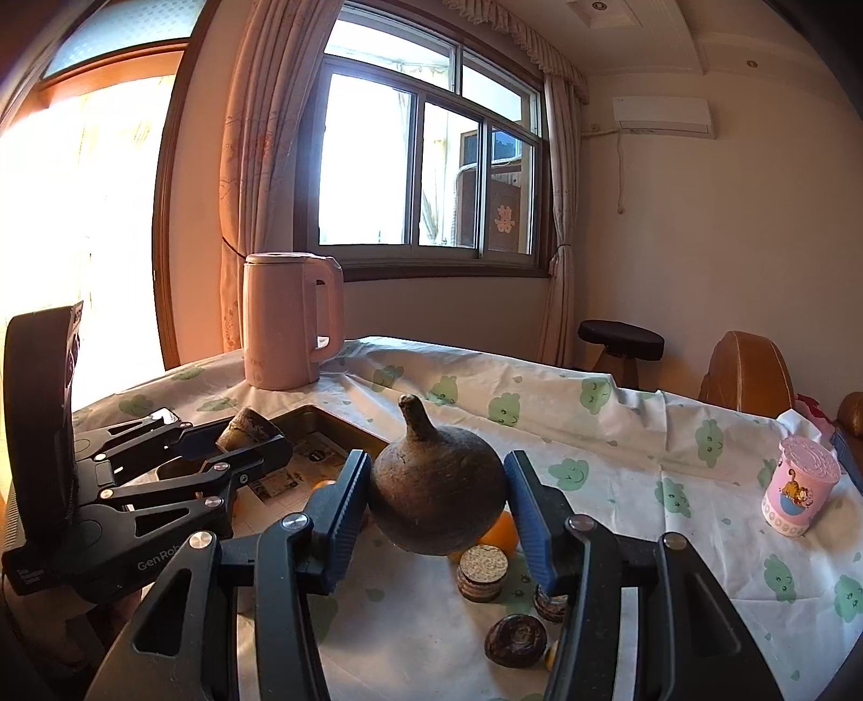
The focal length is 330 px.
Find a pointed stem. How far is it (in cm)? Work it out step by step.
Location: (417, 420)
Edge pixels: (412, 395), (423, 440)
Apparent size = √((423 - 412)² + (440 - 395)²) = 46 px
Physical size ≈ 1.5 cm
Distance = focal length × physical size / apparent size = 330 × 1.5 / 46 = 10.8 cm
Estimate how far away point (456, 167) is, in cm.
162.3
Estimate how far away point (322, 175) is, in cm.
113.5
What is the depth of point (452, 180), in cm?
163.1
